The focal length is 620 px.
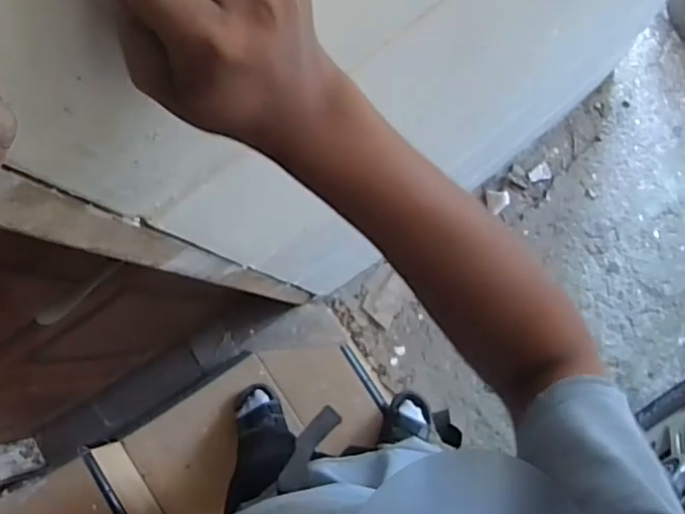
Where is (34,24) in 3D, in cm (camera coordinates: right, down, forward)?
(-10.9, -8.6, 19.4)

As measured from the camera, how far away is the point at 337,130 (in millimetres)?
264

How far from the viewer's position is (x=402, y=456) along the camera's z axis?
1.979 feet

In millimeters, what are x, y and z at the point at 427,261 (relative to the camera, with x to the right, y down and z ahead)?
(42, 3, 306)

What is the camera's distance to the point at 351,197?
285 mm

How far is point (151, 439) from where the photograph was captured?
55.57 inches

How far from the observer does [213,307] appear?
1.397 meters

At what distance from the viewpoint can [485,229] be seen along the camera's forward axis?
0.307 metres

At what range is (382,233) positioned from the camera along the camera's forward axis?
0.985 ft

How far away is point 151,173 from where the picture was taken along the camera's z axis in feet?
1.189

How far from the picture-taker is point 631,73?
173.4cm
